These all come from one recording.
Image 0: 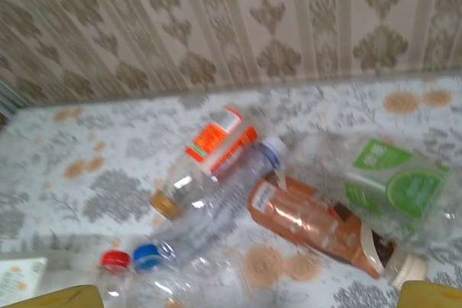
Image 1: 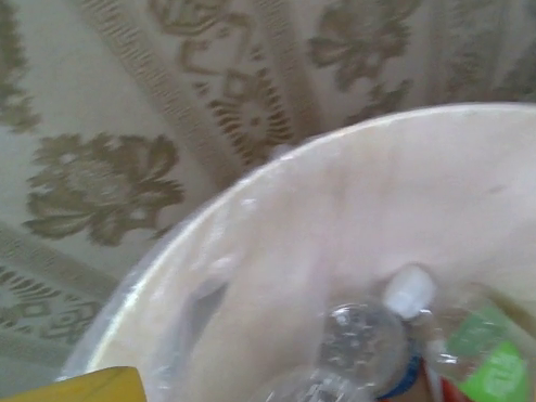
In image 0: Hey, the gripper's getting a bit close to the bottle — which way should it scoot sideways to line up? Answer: right
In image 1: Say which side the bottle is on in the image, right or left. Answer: right
